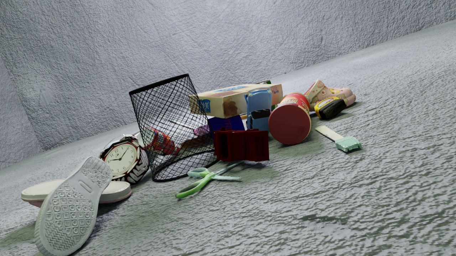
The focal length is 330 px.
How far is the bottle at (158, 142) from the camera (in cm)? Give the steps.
Edges: (140, 131), (180, 149)
Real size across the line of sight ~ 11.9 cm
Size in the image = sqrt((180 - 140)**2 + (149 - 131)**2) = 44 px
Distance = focal length * real size / size in the image = 330 * 11.9 / 44 = 89.2 cm
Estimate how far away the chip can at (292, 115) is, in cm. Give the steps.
Edges: (289, 93), (289, 144)
Real size across the line of sight ~ 12.1 cm
Size in the image = 144 - 93 = 51 px
Distance = focal length * real size / size in the image = 330 * 12.1 / 51 = 78.3 cm
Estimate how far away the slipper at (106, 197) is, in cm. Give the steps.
Edges: (21, 194), (130, 188)
Real size across the line of sight ~ 24.5 cm
Size in the image = sqrt((130 - 21)**2 + (194 - 188)**2) = 109 px
Distance = focal length * real size / size in the image = 330 * 24.5 / 109 = 74.2 cm
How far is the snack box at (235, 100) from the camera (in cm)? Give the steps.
Edges: (203, 107), (282, 91)
Real size across the line of sight ~ 21.7 cm
Size in the image = sqrt((282 - 203)**2 + (107 - 91)**2) = 81 px
Distance = focal length * real size / size in the image = 330 * 21.7 / 81 = 88.4 cm
